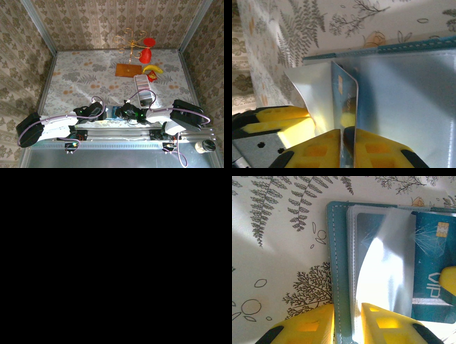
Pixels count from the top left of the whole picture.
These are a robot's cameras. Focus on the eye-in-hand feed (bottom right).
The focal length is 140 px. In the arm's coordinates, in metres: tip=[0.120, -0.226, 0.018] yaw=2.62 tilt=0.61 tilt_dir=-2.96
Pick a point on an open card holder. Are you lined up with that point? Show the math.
Open card holder: at (338, 263)
Spot straight below the gripper: (347, 310)
Gap right in the picture ≈ -0.006 m
Gap up in the picture ≈ 0.032 m
Picture right, in the arm's axes = (cos(yaw), sin(yaw)) = (cos(2.62), sin(2.62)) = (-0.867, 0.498)
Picture up, in the arm's axes = (-sin(yaw), cos(yaw)) = (-0.498, -0.867)
Move = gap right × picture right + gap up × picture up = -0.006 × (-0.867, 0.498) + 0.032 × (-0.498, -0.867) = (-0.011, -0.031) m
Target = tip + move = (0.120, -0.226) + (-0.011, -0.031) = (0.109, -0.257) m
Distance to move = √((-0.011)² + (-0.031)²) = 0.033 m
Lined up (within 0.02 m)? 0.033 ≥ 0.02, so no
